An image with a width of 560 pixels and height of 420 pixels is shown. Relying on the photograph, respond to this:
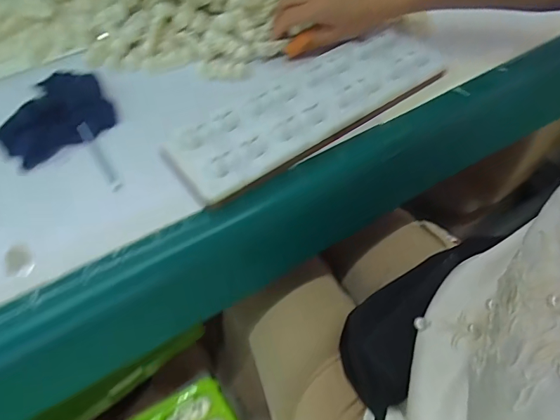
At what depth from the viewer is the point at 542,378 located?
0.689ft

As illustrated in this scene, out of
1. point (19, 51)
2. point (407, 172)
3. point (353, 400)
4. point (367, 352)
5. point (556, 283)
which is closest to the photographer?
point (556, 283)

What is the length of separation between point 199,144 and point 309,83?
0.140 m

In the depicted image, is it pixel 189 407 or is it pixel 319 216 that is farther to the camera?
pixel 189 407

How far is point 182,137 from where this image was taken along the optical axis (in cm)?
40.9

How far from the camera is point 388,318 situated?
1.208 feet

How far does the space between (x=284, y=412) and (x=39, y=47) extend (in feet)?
1.793

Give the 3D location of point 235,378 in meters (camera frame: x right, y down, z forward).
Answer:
(-0.073, 0.272, 0.678)

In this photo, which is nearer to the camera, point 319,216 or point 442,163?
point 319,216

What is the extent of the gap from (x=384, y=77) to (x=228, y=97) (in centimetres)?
16.8

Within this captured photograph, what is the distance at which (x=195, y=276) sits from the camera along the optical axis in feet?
1.258

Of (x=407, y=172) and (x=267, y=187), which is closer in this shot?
(x=267, y=187)

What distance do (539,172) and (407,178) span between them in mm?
876

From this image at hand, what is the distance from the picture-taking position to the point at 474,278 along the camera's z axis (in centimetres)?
35.0

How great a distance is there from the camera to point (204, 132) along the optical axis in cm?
40.6

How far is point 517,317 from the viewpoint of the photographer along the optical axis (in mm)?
251

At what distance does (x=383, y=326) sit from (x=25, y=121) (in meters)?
0.396

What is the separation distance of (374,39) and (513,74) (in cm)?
16.9

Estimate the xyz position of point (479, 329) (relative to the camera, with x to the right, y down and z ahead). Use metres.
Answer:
(0.144, 0.086, 0.316)

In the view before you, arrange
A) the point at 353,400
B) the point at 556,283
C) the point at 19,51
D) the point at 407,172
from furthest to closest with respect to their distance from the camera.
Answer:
the point at 19,51 > the point at 407,172 > the point at 353,400 > the point at 556,283

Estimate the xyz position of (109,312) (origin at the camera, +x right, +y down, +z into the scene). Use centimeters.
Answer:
(-14.6, 8.7, 35.3)

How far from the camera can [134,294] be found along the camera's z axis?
1.179 ft

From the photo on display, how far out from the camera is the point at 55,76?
18.74 inches
